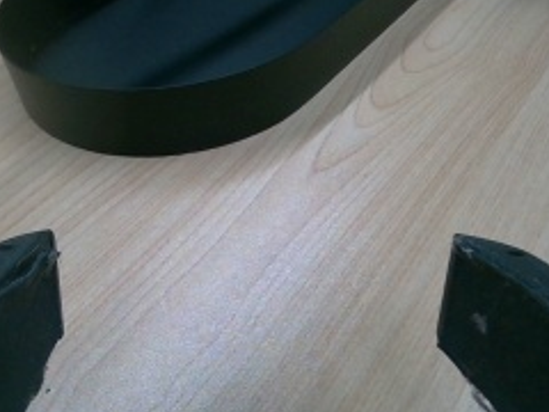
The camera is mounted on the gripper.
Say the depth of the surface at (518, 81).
The depth is 223 millimeters.
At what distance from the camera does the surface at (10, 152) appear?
The camera is 194 millimeters from the surface at (10, 152).
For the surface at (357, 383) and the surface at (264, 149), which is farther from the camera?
The surface at (264, 149) is farther.
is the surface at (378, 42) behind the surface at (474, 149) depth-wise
yes
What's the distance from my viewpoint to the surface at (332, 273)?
154 millimeters or so.
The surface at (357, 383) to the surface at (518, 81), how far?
Around 155 millimeters.
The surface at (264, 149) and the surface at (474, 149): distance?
Estimated: 76 millimeters.
